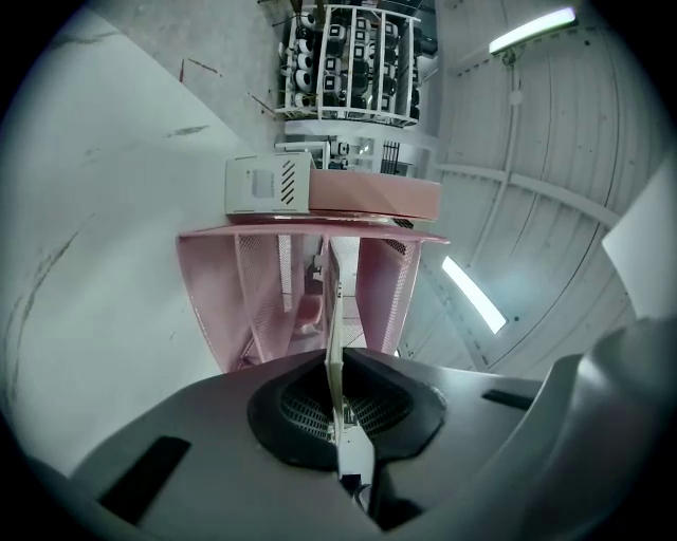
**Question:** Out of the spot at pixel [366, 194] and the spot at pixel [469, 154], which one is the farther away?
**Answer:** the spot at pixel [469, 154]

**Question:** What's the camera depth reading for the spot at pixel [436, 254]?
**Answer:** 284.5 cm

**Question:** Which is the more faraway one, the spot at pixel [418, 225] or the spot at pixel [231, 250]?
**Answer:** the spot at pixel [418, 225]

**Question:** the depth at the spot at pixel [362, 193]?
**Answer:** 20.8 cm

